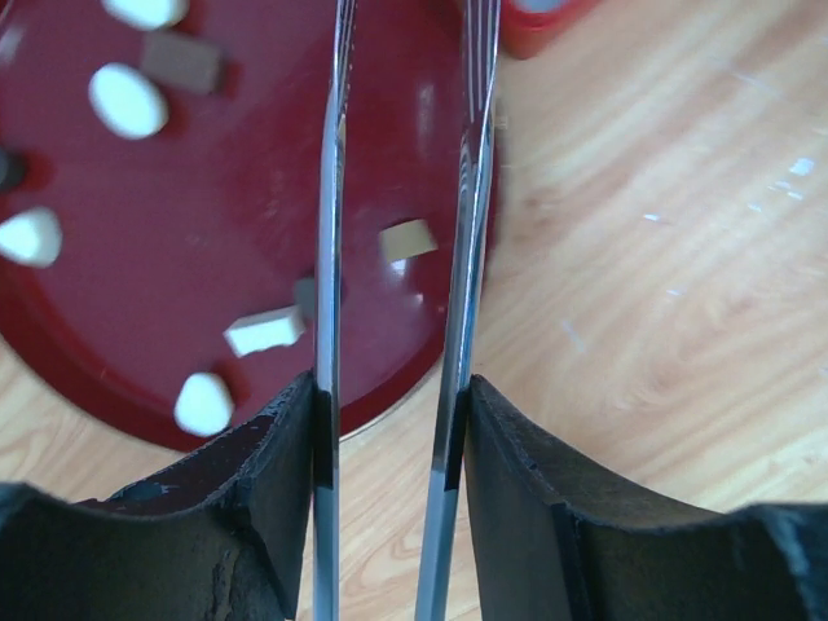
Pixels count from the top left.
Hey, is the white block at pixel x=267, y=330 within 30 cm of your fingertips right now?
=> Yes
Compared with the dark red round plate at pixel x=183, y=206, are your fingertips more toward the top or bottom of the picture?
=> Bottom
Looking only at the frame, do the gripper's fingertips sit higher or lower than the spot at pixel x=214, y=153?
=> Lower
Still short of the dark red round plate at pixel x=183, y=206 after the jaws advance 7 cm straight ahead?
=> Yes
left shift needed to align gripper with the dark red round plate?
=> Yes
